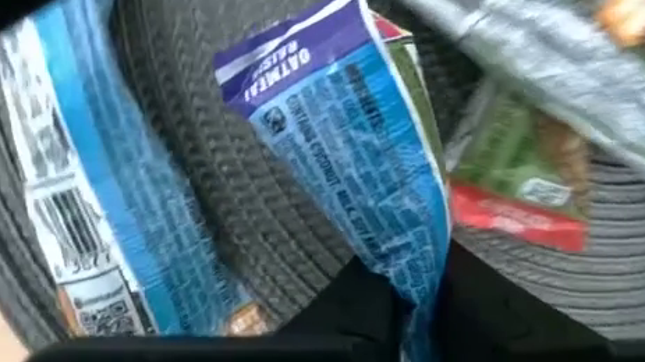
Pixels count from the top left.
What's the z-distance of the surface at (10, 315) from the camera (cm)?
12 centimeters
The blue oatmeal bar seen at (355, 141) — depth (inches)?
3 inches
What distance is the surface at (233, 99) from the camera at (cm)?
8 centimeters
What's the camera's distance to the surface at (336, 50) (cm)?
7 centimeters
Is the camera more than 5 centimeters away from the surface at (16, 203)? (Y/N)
Y
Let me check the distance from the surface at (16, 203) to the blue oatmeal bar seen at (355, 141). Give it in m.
0.09 meters
